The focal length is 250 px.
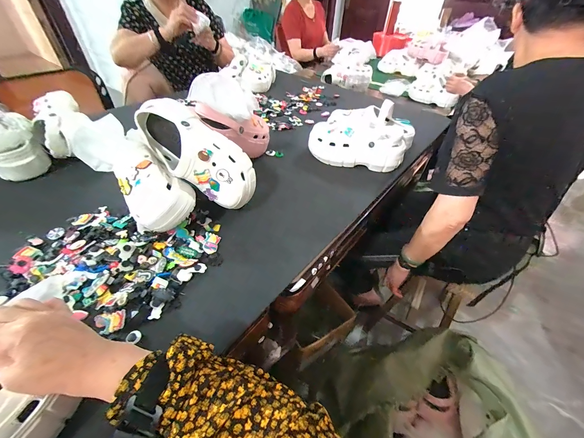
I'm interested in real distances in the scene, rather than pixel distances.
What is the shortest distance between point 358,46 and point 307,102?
3.872 ft

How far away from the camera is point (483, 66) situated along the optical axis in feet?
5.594

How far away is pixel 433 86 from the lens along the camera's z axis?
138.2 cm

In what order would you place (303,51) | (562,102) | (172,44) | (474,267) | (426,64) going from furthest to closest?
(303,51)
(426,64)
(172,44)
(474,267)
(562,102)

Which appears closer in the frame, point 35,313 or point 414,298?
point 35,313

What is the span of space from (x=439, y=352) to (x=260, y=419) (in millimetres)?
698

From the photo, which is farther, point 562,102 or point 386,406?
point 386,406

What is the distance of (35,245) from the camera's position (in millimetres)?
481

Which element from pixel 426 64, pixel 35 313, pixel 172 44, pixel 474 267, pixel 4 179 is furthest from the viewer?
pixel 426 64

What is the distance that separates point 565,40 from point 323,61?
178.3 cm

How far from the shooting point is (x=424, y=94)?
1402 millimetres

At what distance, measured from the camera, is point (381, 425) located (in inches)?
25.58

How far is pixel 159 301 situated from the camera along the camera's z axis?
395 mm

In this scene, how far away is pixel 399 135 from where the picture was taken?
0.643 metres

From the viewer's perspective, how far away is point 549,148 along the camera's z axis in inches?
23.47

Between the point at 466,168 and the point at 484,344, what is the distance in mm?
1069

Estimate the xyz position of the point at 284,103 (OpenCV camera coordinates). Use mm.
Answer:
(-32, -457, 1006)

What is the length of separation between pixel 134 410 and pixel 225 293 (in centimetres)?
20.9

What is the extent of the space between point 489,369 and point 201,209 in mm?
828

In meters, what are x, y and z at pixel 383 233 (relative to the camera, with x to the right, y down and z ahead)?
(0.382, 0.060, 1.055)

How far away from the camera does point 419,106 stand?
1.440 m

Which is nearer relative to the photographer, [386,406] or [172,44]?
[386,406]

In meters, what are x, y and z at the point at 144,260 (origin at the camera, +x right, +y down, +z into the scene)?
(-0.260, 0.074, 0.448)
